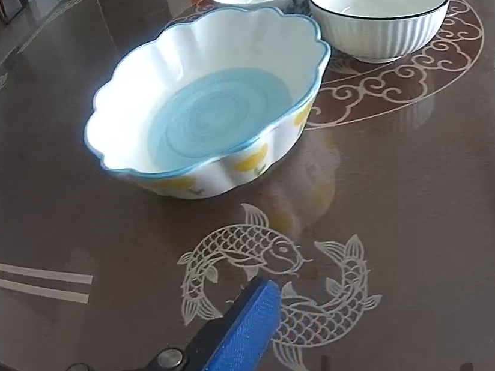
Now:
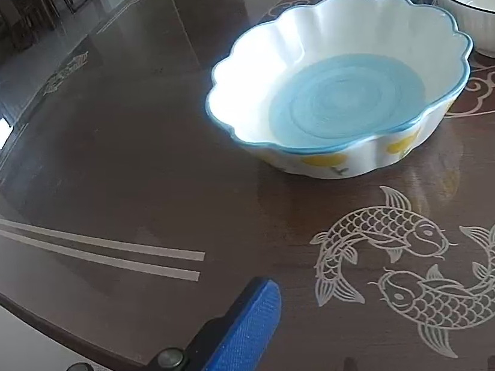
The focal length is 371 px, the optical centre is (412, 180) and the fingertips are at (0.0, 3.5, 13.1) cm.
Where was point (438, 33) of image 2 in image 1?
[302, 43]
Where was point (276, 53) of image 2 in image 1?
[156, 73]
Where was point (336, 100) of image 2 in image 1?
[208, 118]
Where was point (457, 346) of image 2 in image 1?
[310, 364]
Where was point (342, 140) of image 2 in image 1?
[196, 161]
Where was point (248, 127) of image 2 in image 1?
[127, 151]
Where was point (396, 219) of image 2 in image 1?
[254, 236]
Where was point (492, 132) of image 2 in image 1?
[360, 140]
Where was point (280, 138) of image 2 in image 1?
[150, 162]
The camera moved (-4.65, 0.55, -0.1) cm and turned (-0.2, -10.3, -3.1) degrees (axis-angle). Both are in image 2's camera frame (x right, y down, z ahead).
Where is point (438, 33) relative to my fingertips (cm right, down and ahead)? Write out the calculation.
Match in image 1: (302, 43)
Lens distortion: too large to triangulate
Depth ≈ 25.5 cm
Right of the camera ≈ 1.9 cm
Down from the camera ≈ -10.7 cm
From the fingertips = (right, down, depth) - fingertips = (1.9, -10.7, 25.5) - (0.0, 3.5, 13.1) = (1.9, -14.2, 12.4) cm
Between the fingers? no
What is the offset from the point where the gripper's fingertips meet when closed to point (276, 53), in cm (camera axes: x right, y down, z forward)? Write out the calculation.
Match in image 1: (156, 73)
Lens distortion: too large to triangulate
Depth ≈ 27.0 cm
Right of the camera ≈ -11.0 cm
Down from the camera ≈ -10.2 cm
From the fingertips = (right, down, depth) - fingertips = (-11.0, -10.2, 27.0) - (0.0, 3.5, 13.1) = (-11.0, -13.7, 13.9) cm
Between the fingers? no
